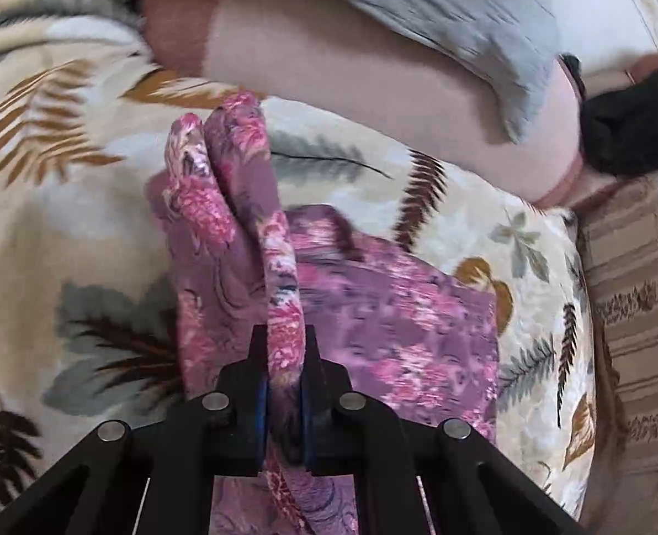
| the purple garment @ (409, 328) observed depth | 291 mm |
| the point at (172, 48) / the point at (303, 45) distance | 151 mm |
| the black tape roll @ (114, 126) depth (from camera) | no black tape roll in view |
